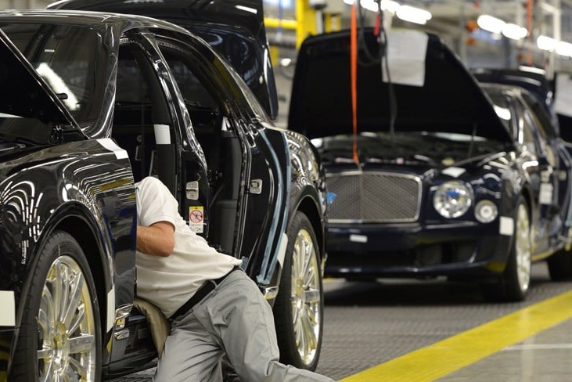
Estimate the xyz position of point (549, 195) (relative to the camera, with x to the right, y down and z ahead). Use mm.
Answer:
(2206, 36, 11452)

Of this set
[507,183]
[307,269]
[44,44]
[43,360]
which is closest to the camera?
[43,360]

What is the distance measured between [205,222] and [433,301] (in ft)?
17.0

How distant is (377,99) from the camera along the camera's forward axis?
423 inches

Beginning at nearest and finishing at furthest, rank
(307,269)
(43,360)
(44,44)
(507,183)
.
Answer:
(43,360), (44,44), (307,269), (507,183)

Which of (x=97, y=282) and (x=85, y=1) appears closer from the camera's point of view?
(x=97, y=282)

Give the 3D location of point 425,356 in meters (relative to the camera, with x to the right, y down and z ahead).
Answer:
(0.74, 0.89, 7.30)

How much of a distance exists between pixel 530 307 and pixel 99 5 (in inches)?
173

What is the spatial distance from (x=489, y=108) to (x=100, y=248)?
6444 mm

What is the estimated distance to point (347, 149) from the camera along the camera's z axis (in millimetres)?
10719

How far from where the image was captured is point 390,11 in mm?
21240

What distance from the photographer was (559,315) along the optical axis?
9398 mm

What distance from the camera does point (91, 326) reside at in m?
4.51

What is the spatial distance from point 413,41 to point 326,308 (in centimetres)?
212

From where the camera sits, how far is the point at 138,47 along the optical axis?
554cm

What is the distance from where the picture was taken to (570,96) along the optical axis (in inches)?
581

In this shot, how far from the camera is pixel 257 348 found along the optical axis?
5223 mm

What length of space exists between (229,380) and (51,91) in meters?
1.97

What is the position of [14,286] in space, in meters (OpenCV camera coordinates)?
(-0.78, 0.27, 3.92)

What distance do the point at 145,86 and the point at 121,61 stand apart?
154 mm

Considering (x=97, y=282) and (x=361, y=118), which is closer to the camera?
(x=97, y=282)

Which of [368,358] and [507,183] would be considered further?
[507,183]

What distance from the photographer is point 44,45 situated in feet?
17.3
